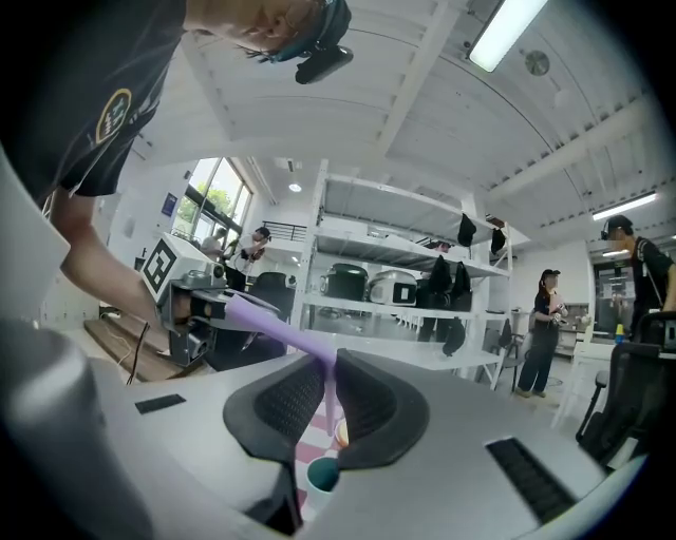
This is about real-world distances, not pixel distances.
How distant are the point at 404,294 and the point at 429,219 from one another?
798 millimetres

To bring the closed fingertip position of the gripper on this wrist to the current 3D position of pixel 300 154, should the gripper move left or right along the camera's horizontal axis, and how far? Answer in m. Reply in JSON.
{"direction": "left", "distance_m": 0.432}

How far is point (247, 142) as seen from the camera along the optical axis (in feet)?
4.98

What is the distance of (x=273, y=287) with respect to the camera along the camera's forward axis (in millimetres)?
1387

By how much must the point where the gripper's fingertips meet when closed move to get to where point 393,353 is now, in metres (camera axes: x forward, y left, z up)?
(1.009, -0.439, -0.590)

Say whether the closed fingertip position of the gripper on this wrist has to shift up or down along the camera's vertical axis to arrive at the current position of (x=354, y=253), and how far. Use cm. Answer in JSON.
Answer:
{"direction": "up", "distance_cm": 20.9}

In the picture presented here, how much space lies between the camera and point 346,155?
5.429 feet

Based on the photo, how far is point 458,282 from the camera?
0.98 metres

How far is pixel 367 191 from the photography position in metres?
1.09

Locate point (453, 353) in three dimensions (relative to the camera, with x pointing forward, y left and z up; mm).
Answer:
(1179, -1065, -764)

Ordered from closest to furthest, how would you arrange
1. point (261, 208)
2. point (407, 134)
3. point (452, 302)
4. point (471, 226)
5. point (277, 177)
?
point (471, 226)
point (452, 302)
point (407, 134)
point (277, 177)
point (261, 208)

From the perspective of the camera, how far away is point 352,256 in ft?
5.21

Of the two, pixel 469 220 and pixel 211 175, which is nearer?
pixel 469 220

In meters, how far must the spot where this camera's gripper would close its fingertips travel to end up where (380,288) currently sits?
1.04

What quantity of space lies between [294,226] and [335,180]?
5.58 m

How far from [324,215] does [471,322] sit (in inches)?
86.49

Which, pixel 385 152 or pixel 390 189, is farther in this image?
pixel 385 152

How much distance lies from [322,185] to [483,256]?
81.53 inches

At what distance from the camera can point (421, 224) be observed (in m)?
1.46

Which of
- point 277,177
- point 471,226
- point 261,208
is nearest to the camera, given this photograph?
point 471,226

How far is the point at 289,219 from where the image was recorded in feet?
20.44

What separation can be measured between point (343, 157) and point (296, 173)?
4041 mm

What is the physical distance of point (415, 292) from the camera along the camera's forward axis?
1.13m

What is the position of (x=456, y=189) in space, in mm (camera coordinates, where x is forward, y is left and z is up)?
(1742, -1624, 1109)

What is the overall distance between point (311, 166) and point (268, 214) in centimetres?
288.4

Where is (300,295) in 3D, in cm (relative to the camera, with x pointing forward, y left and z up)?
(91.3, 21.5, -14.7)
